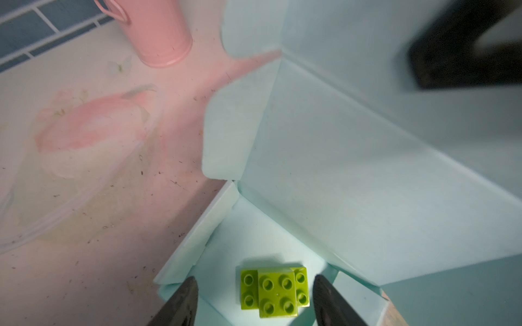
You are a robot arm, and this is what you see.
**Question:** If a robot told to pick up whichever of the pink cup located at x=151, y=21 or the green toy brick located at x=249, y=275 is on the left grabbed the wrong one, which did it grab?
**Answer:** the green toy brick

**Question:** If I add a logo on one half, which half makes it overlap the pink cup located at x=151, y=21, right or left?
**Answer:** left

